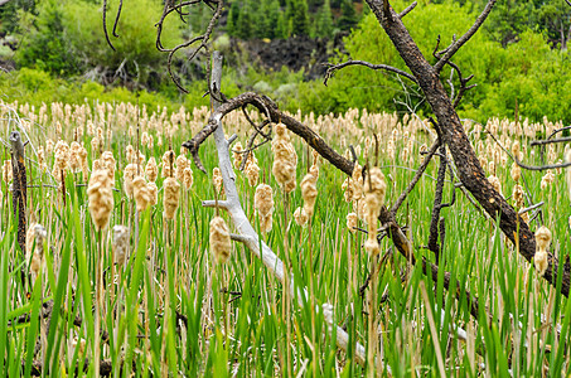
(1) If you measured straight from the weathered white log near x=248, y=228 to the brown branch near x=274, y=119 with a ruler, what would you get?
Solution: Roughly 0.53m in a straight line.
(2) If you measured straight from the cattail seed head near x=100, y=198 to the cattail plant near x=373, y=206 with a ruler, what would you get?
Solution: Roughly 0.70m in a straight line.
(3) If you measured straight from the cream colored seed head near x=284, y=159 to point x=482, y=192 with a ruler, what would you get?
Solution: Roughly 1.12m in a straight line.
